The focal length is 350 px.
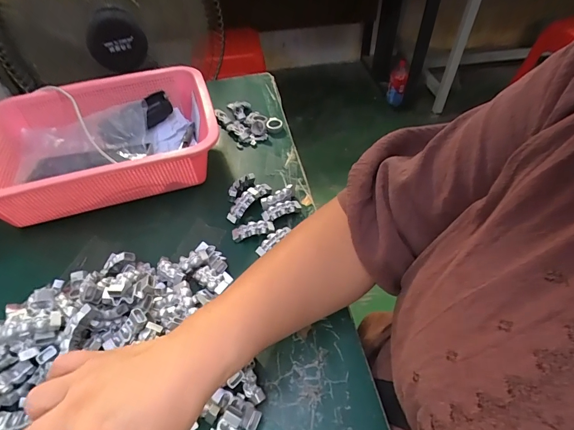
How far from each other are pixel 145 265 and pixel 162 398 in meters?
0.188

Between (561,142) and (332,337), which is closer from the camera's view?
(561,142)

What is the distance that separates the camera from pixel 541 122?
0.624 feet

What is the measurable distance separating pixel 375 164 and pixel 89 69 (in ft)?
1.868

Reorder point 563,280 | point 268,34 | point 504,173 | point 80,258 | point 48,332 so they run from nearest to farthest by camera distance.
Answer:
1. point 563,280
2. point 504,173
3. point 48,332
4. point 80,258
5. point 268,34

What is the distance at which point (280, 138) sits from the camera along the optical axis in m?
0.530

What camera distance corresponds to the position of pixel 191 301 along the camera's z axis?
32.6 centimetres

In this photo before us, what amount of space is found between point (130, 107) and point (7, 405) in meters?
0.361

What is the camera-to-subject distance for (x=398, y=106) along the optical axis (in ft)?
6.045

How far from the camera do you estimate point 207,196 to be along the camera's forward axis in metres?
0.464

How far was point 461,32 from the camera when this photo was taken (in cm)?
196.3

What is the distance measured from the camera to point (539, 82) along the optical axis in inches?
7.99

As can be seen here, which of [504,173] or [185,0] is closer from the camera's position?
[504,173]

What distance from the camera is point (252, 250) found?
0.394 m

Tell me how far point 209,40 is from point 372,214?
58.9cm

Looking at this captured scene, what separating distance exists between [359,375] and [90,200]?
362mm

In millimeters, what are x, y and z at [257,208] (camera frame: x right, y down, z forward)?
(-36, -8, 427)

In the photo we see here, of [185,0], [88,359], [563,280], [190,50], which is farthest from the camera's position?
[190,50]

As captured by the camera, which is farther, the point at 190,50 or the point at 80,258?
the point at 190,50

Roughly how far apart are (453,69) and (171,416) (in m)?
2.179

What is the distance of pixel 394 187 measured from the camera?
0.903 ft

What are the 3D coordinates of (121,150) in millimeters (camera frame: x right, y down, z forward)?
(-218, -85, 453)

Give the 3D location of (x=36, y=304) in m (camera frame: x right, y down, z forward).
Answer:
(-0.222, 0.079, 0.304)
